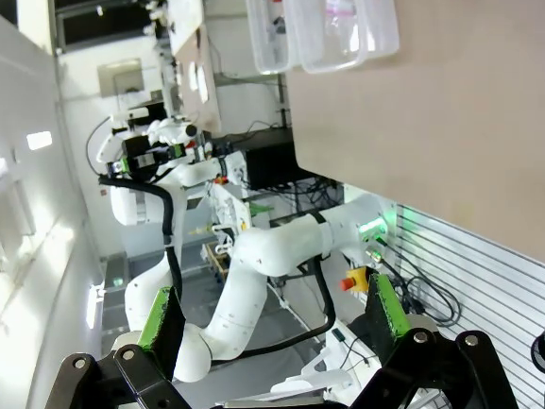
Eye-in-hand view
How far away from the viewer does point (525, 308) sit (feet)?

Approx. 1.7 feet

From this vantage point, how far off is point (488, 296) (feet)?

Approx. 2.0 feet

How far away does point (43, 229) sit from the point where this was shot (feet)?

Approx. 8.8 feet

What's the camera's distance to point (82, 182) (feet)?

Approx. 13.7 feet

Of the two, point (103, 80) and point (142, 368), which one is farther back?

Point (103, 80)

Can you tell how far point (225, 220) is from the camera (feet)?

Approx. 7.5 feet

